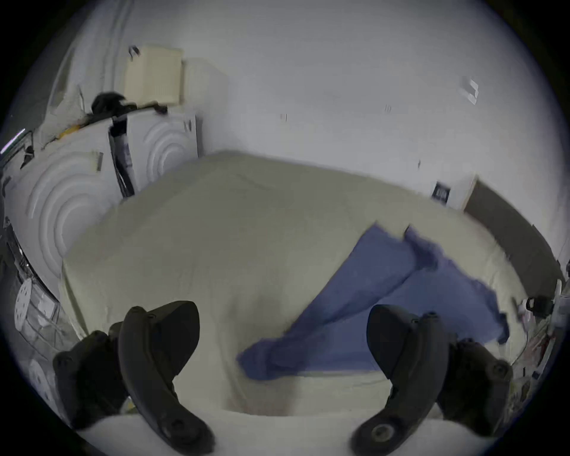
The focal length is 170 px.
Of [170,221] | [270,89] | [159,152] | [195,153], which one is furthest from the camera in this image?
[195,153]

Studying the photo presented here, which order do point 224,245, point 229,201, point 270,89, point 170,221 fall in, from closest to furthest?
point 224,245
point 170,221
point 229,201
point 270,89

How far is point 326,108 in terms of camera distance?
0.830m

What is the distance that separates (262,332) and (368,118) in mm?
1149

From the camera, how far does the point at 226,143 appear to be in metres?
1.085

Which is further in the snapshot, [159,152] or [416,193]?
[416,193]

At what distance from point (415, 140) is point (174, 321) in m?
1.319

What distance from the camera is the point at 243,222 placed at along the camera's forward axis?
0.420m

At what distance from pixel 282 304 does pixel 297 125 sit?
1027 millimetres

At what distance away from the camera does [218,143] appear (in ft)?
3.570

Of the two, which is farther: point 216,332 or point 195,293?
point 195,293

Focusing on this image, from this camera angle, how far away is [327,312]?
253 millimetres

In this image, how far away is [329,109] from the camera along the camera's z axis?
0.829 metres

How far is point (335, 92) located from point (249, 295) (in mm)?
1107

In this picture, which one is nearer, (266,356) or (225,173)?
(266,356)

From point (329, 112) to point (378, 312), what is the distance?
1.092 meters

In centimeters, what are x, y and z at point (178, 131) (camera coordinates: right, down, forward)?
(-63.9, -58.2, 76.1)

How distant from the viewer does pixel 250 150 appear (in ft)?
3.566

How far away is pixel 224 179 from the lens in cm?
62.7

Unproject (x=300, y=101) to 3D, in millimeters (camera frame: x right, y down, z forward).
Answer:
(90, -776, 836)

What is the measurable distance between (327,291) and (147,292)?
0.339 m

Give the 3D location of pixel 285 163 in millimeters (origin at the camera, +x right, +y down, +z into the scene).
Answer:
(0, -370, 906)

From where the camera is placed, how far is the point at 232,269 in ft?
1.000
